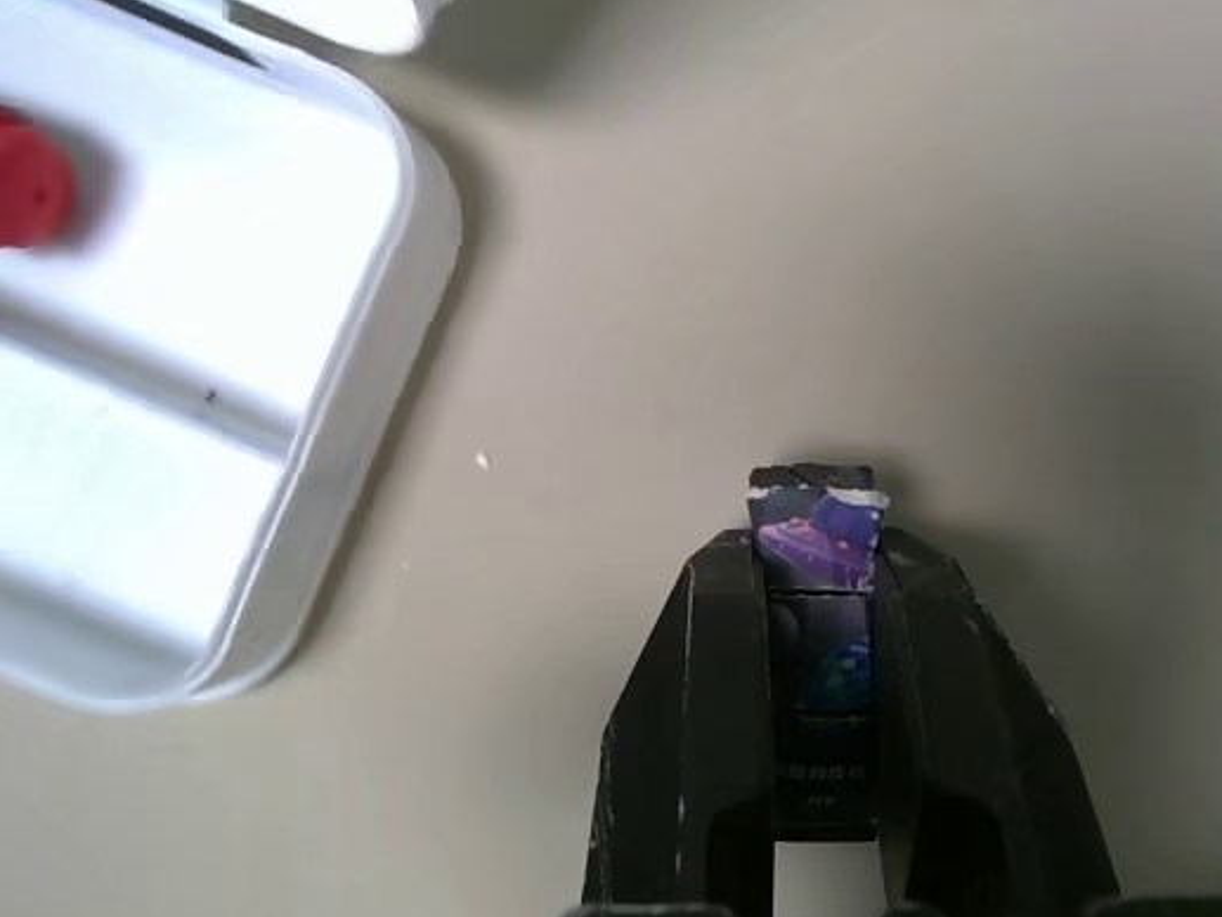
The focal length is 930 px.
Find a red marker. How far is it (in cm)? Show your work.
Pixel: (34, 173)
Edges: (35, 126), (35, 246)
Size in pixels = 246 − 126 = 120 px
Actual size ≈ 1.5 cm
Depth = focal length × actual size ÷ size in pixels = 930 × 1.5 ÷ 120 = 11.6 cm
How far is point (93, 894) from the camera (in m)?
0.13
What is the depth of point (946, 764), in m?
0.08
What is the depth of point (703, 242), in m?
0.12
